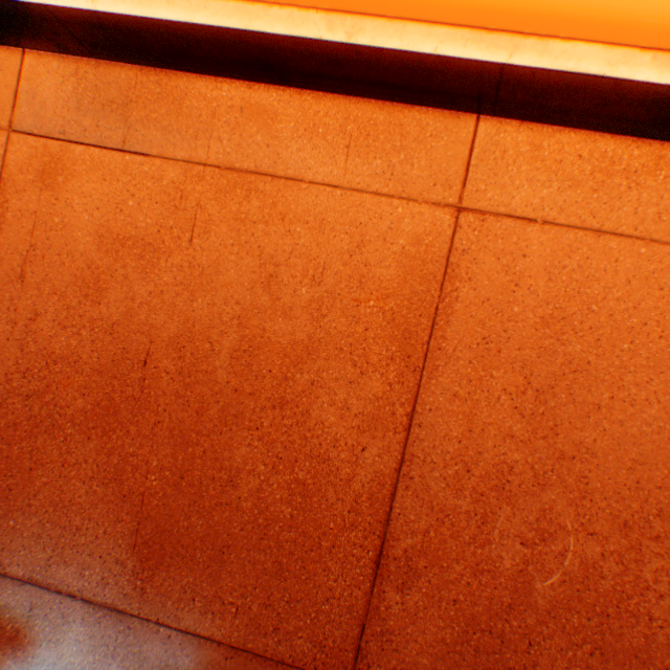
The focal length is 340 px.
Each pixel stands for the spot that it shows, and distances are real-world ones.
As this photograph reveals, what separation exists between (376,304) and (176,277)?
652 mm

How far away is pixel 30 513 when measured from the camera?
114 cm

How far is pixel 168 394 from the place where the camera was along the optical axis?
1.09m

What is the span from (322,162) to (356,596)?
52.8 inches

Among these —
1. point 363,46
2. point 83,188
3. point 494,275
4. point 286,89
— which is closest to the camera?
point 363,46

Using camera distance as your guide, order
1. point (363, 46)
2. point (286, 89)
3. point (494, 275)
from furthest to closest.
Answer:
point (286, 89) → point (494, 275) → point (363, 46)

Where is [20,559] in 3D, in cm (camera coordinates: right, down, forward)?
(-108, 77, 115)

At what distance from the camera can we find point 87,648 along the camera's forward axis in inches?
44.1

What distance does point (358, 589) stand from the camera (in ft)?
3.37

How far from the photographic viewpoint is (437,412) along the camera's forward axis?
100 centimetres

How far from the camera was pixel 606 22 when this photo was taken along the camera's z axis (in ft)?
2.55

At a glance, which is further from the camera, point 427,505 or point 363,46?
point 427,505

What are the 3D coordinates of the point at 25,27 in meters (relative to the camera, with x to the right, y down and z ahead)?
(-0.95, -0.94, 1.02)

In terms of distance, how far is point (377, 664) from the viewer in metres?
1.02

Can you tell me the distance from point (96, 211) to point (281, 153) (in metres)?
0.65

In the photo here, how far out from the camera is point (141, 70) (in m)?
1.10

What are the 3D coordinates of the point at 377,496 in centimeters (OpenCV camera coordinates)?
(13, 49, 102)

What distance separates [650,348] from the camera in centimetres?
95

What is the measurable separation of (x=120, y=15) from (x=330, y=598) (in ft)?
5.81

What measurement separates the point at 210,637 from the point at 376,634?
53 centimetres

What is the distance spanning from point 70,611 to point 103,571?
0.61ft

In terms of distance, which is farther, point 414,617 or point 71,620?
point 71,620

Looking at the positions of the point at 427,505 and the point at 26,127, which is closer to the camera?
the point at 427,505
